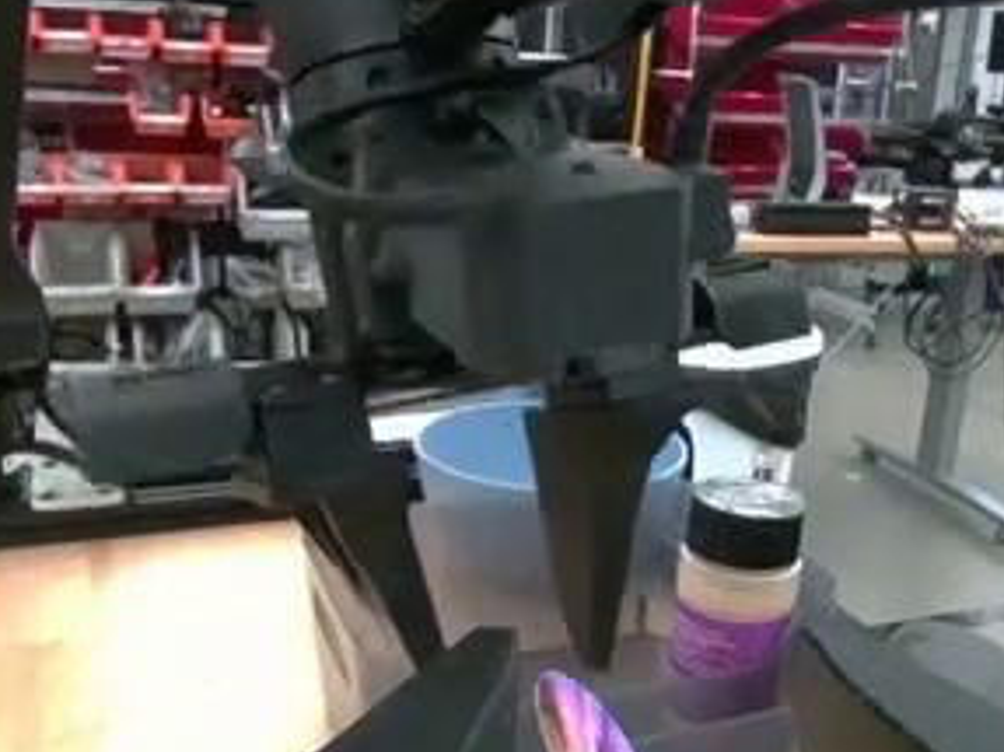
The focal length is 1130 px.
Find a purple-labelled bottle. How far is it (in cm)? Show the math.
Location: (736, 554)
Endpoints: (723, 719), (748, 482)
Span in pixels = sqrt((748 - 723)**2 + (719 - 482)**2) = 238 px
Real span ~ 9.3 cm
Distance from the camera = focal length * real span / span in pixels = 1130 * 9.3 / 238 = 44.2 cm
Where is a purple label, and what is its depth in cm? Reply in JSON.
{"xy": [722, 648], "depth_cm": 43.1}
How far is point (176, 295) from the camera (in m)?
2.167
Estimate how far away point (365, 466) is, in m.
0.249
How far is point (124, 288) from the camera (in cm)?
212.2
